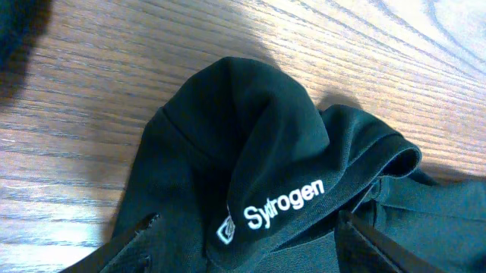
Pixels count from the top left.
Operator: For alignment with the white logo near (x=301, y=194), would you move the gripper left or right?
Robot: right
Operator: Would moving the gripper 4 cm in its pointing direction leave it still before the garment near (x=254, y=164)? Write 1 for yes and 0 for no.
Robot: 0
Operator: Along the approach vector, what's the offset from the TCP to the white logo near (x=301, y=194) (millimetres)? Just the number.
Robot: 17
